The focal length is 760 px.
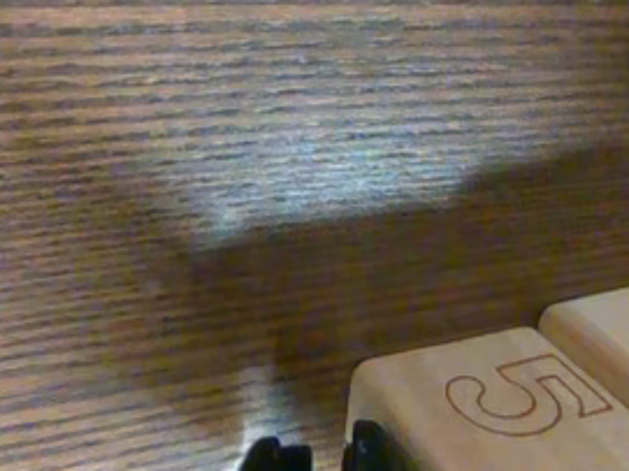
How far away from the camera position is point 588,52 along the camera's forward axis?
0.312 feet

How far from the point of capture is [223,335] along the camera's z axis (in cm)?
9.3

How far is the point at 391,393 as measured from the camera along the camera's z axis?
3.80 inches

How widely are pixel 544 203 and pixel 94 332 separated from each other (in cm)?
6.1

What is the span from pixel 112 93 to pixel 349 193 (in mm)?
30

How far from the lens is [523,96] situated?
0.094m

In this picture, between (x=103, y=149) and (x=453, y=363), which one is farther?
(x=453, y=363)

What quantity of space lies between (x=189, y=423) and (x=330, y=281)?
0.084ft

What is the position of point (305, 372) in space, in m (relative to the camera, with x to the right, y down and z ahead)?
(-0.001, 0.018, 0.100)

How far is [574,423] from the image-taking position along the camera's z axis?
0.092 meters

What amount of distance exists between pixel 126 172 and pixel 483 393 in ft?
0.170

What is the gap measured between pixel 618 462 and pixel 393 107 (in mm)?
48

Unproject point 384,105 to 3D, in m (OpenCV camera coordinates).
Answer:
(0.008, -0.015, 0.087)

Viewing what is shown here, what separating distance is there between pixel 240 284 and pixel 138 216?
16 mm

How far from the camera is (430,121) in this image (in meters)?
0.091

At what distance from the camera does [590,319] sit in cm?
10.9

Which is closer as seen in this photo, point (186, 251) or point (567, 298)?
point (186, 251)

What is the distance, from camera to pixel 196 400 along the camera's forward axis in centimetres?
9.5

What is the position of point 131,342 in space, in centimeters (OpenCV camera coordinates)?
(-2.1, 1.2, 8.8)

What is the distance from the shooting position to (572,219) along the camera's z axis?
0.107 meters

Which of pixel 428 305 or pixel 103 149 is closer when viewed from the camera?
pixel 103 149
